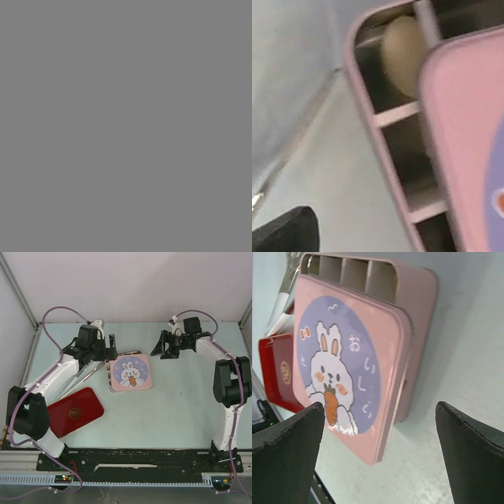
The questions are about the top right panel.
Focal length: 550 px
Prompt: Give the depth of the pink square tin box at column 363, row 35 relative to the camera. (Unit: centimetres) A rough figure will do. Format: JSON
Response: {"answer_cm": 27}

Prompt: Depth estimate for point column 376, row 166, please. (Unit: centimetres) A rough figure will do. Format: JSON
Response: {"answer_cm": 30}

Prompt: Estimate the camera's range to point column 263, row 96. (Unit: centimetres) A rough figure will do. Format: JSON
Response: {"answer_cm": 30}

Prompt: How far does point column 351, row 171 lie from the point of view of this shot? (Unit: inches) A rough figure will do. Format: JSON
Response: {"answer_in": 12}

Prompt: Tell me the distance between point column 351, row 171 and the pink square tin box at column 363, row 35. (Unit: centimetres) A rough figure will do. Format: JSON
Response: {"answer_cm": 7}

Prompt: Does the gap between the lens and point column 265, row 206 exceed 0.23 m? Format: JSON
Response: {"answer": true}

